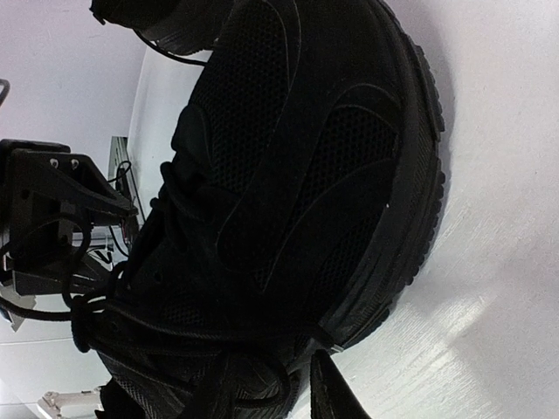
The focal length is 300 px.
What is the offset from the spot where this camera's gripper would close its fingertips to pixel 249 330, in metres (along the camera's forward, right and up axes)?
(0.001, -0.010, 0.011)

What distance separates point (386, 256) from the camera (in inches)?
3.57

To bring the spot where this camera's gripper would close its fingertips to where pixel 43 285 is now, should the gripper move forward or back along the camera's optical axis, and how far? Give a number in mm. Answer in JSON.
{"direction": "forward", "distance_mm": 58}

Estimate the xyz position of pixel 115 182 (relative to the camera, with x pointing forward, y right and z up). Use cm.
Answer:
(57.8, -33.4, 5.8)

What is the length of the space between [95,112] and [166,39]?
45.6cm

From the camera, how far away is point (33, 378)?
1.26 meters

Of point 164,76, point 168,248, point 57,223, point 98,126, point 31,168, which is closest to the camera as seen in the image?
point 168,248

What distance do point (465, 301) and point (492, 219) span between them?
30 millimetres

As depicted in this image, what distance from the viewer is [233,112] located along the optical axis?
0.273 feet

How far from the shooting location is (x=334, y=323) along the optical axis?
100 mm

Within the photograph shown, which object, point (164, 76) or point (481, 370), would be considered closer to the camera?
point (481, 370)

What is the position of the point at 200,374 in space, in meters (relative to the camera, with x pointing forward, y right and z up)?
(0.102, -0.028, -0.063)

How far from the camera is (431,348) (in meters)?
0.10

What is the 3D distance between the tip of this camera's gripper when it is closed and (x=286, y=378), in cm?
1.6

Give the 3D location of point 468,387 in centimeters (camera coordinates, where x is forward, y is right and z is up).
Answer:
(8.3, 7.4, -6.7)

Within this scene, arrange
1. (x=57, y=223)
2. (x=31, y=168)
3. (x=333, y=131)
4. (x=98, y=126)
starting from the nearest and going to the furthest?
(x=333, y=131), (x=31, y=168), (x=57, y=223), (x=98, y=126)

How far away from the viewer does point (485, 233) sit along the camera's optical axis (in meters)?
0.08

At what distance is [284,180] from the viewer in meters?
0.08

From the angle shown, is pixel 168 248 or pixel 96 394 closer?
pixel 168 248

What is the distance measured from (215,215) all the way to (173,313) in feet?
0.13

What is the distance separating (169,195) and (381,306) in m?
0.09

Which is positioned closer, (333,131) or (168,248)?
(333,131)

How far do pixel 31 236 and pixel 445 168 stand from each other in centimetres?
23.7

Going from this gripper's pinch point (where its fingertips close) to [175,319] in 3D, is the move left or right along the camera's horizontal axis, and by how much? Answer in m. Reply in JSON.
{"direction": "left", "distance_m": 0.037}

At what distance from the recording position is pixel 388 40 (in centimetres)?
7.4

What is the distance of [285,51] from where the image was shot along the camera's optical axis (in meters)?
0.07

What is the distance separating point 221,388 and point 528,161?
0.385 ft
